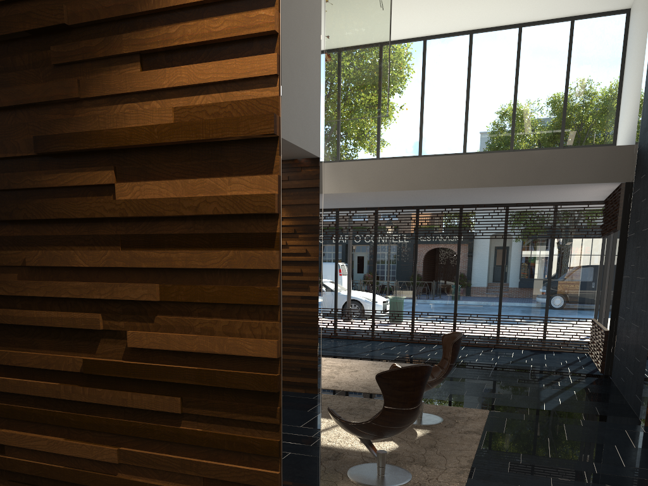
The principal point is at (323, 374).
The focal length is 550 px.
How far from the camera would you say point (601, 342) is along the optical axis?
8595mm

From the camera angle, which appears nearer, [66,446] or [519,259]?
[66,446]

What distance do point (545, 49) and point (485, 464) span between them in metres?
8.92

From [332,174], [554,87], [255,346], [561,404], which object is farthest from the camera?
[554,87]

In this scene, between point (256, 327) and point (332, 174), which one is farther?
point (332, 174)

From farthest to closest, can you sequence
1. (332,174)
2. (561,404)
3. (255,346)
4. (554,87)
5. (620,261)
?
(554,87) > (332,174) > (620,261) > (561,404) > (255,346)

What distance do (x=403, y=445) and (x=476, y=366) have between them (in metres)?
4.46

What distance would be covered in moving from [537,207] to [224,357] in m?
10.3

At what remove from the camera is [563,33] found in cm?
969

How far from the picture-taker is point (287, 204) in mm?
1446

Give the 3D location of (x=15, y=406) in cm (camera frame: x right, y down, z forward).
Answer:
(-105, 11, 186)

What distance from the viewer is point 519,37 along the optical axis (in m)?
9.92

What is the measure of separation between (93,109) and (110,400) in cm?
85

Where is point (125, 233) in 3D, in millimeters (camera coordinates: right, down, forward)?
(-576, -407, 1585)

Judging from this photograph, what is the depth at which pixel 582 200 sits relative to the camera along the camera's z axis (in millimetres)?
9922

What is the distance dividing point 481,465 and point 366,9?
3.27 metres

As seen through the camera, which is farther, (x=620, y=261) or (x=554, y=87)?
(x=554, y=87)

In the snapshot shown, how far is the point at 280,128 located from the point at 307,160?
7.2 inches

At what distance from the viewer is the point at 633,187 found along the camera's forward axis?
296 inches

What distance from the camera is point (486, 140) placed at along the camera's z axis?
34.2ft

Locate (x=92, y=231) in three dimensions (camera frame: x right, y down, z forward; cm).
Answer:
(-69, -43, 163)

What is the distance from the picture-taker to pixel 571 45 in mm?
9658

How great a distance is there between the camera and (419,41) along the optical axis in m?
10.5
